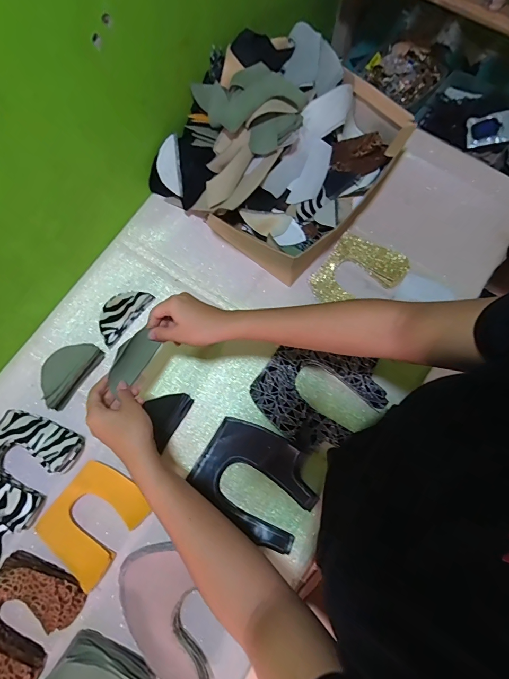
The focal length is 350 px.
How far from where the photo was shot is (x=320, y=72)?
64.4 centimetres

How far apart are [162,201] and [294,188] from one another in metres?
0.254

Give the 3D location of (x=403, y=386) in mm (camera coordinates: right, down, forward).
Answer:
(245, 79, 587)

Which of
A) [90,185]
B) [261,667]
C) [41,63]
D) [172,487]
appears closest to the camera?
[261,667]

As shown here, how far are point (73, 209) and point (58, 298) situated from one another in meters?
0.158

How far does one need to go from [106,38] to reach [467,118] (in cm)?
77.2

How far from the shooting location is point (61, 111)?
48.0cm

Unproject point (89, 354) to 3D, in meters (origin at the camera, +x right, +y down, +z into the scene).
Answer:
(-0.272, 0.025, 0.576)

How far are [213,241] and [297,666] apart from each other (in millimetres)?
596

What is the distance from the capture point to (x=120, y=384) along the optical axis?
1.480 feet

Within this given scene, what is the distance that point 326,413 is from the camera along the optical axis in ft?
1.919

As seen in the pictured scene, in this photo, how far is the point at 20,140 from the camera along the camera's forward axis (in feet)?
1.505

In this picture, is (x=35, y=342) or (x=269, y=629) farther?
(x=35, y=342)

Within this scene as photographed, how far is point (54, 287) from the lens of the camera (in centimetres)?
60.8

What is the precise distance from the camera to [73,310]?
63.2 cm

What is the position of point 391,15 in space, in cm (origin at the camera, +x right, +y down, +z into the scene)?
(35.8, -84.9, 96.8)

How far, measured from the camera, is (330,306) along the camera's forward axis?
42.8cm

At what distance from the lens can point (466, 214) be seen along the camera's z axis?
2.282 feet

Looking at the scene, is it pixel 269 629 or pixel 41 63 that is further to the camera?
pixel 41 63

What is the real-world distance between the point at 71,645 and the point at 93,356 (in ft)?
1.357

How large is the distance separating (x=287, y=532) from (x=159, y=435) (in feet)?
0.817

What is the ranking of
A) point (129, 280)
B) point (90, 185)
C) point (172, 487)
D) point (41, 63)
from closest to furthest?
1. point (172, 487)
2. point (41, 63)
3. point (90, 185)
4. point (129, 280)

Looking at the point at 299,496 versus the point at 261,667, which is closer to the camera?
the point at 261,667
